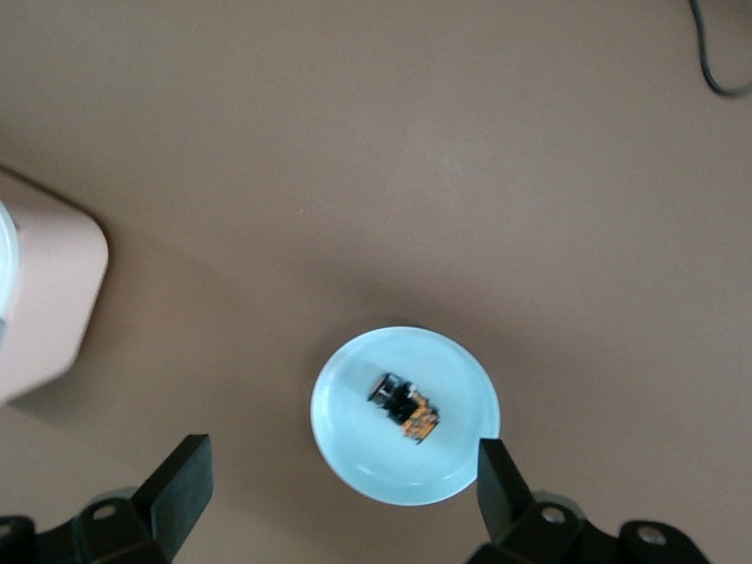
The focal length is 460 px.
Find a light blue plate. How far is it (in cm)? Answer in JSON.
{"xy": [397, 470], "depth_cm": 46.7}
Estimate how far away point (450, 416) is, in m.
0.452
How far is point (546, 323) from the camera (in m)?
0.433
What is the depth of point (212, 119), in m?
0.457
